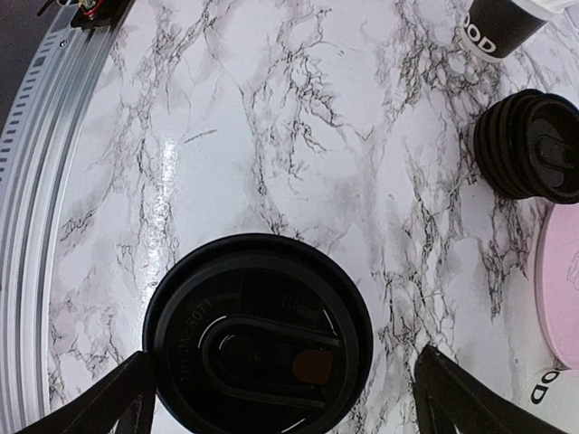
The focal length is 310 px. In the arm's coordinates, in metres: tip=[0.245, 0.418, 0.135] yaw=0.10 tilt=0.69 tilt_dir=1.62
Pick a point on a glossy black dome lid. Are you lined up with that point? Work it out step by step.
Glossy black dome lid: at (258, 330)
Going straight down, the gripper lands at: (284, 369)
Offset right in the picture ≈ -0.009 m
Offset up in the picture ≈ 0.014 m
Picture right, in the arm's axes = (cos(yaw), sin(yaw)) = (cos(0.10), sin(0.10)) = (0.995, 0.100)
Picture up, in the arm's axes = (-sin(yaw), cos(yaw)) = (-0.100, 0.995)
Move = offset right · picture right + offset up · picture up = -0.009 · (0.995, 0.100) + 0.014 · (-0.100, 0.995) = (-0.010, 0.013) m
New position = tip + move = (0.245, 0.418) + (-0.010, 0.013) = (0.235, 0.431) m
Length of the move = √((-0.010)² + 0.013²) = 0.016 m
Lined up (within 0.02 m)? 0.016 < 0.02, so yes
